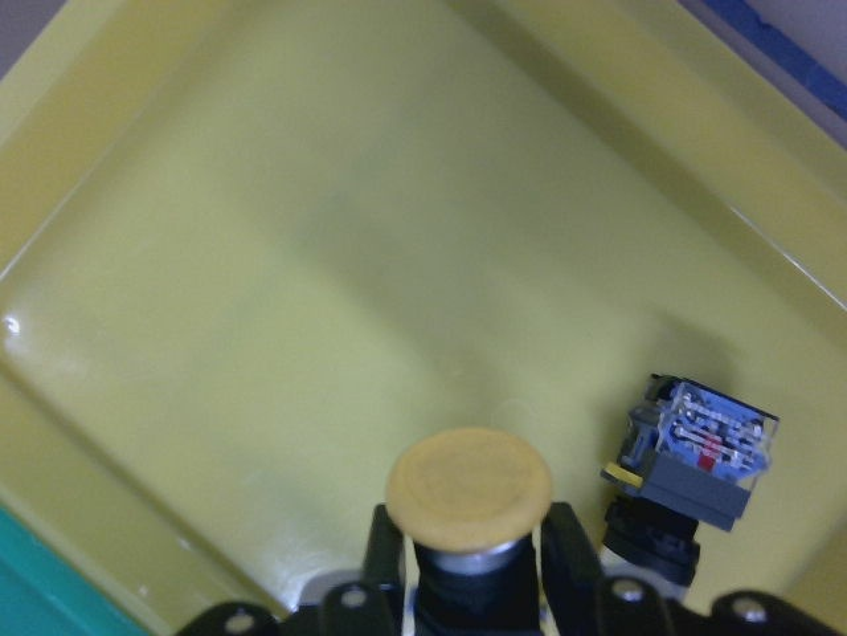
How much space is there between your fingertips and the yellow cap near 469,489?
2.8 cm
